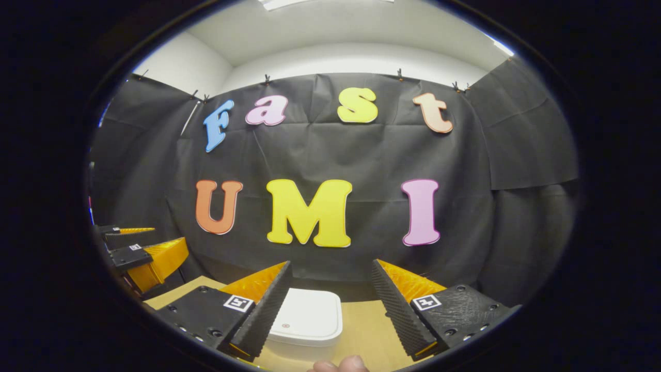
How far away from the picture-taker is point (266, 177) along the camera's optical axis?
2.095ft

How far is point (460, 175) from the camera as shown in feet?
1.778

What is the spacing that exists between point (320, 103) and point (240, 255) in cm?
83.9

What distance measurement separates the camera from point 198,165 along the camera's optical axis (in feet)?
2.194

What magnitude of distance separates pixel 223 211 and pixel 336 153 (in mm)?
555

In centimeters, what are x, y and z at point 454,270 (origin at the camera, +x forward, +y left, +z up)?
(54.4, -56.5, -34.5)

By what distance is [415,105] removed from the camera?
58.2 centimetres

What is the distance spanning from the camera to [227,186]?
64.9cm

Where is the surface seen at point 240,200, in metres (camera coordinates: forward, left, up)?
(0.640, 0.367, 0.010)

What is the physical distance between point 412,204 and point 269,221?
0.547m

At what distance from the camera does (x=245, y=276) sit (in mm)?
621

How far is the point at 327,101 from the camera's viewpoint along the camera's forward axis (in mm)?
638

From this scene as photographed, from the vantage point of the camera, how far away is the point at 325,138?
62.8 centimetres

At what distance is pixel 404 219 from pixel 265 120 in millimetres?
762

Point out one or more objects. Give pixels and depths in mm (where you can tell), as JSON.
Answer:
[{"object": "desktop", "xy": [366, 325], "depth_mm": 441}, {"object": "garbage bin", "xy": [305, 323]}, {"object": "black cloth wall", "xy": [361, 155], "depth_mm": 614}]

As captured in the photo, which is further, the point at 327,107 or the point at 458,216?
the point at 327,107
